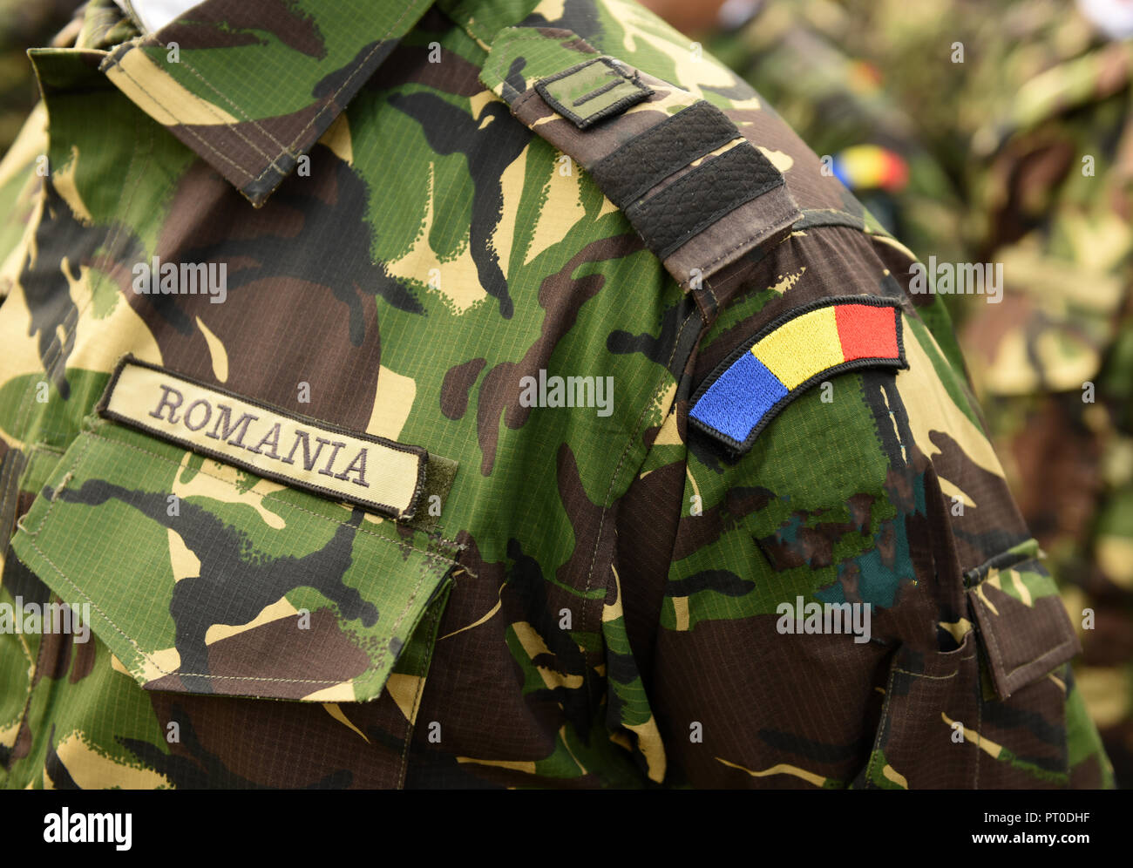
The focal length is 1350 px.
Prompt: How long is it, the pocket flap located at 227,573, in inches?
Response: 5.6 inches

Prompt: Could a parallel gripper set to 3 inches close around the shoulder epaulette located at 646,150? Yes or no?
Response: Yes

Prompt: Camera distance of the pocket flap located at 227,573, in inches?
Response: 18.9 inches

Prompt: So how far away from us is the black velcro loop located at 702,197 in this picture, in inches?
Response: 18.4 inches

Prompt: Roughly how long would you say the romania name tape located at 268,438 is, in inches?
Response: 4.7 inches

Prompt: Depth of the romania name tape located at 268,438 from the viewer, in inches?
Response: 19.3 inches

